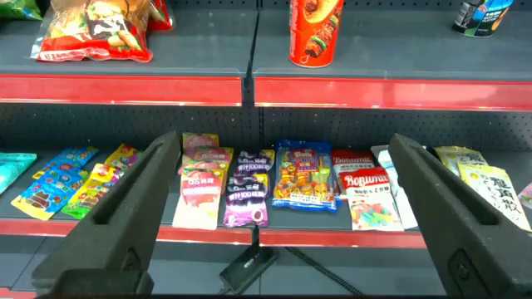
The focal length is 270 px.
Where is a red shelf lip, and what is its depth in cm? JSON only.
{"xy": [281, 91], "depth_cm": 37.1}
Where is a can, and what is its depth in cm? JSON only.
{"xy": [314, 13], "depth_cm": 33.8}
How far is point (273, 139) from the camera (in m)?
0.823
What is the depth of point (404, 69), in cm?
38.1
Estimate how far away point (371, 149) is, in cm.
82.2
